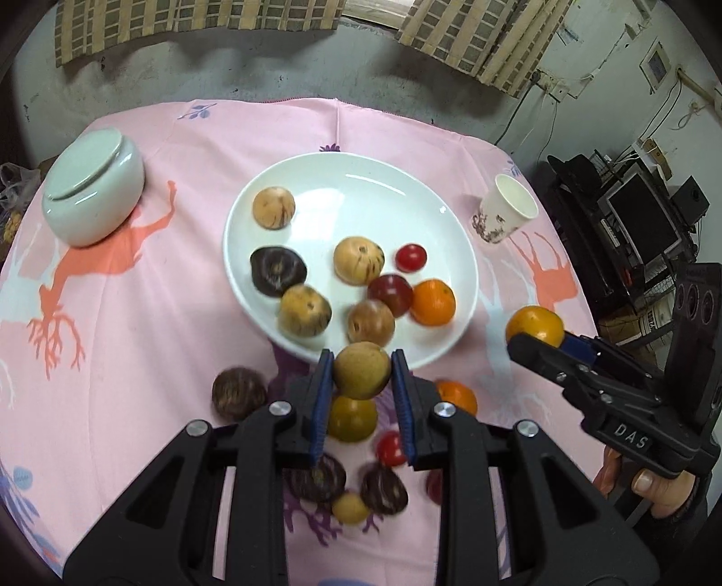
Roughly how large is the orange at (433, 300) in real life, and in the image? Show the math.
Actual span ≈ 4.3 cm
Opposite edges: (430, 327), (437, 279)
Span in the image = √((437 - 430)² + (327 - 279)²) = 49 px
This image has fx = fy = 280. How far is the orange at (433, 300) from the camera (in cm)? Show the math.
Distance from the camera = focal length × actual span / span in the image = 280 × 4.3 / 49 = 24.6 cm
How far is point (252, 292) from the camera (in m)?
0.21
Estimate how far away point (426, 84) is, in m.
0.74
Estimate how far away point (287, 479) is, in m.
0.17
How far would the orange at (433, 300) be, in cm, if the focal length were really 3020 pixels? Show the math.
Distance from the camera = focal length × actual span / span in the image = 3020 × 4.3 / 49 = 265.0 cm
